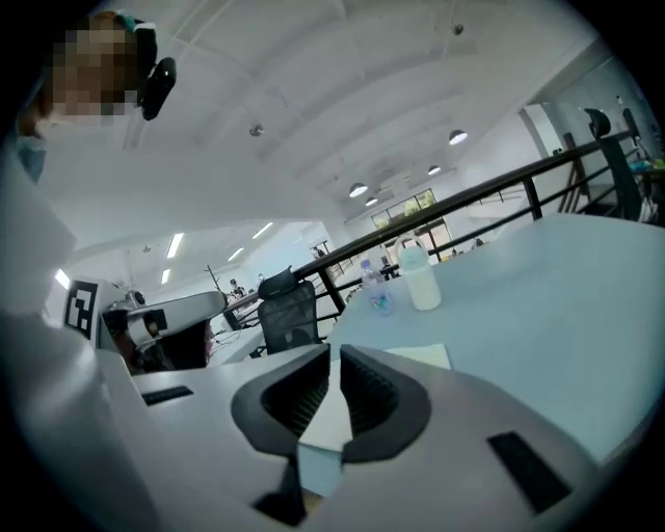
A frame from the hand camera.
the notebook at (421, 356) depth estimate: 0.27 m
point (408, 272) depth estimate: 0.40 m
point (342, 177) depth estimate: 5.00 m
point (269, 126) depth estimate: 2.25 m
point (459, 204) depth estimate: 0.65 m
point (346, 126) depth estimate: 2.99 m
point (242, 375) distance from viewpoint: 0.05 m
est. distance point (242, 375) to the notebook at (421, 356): 0.33 m
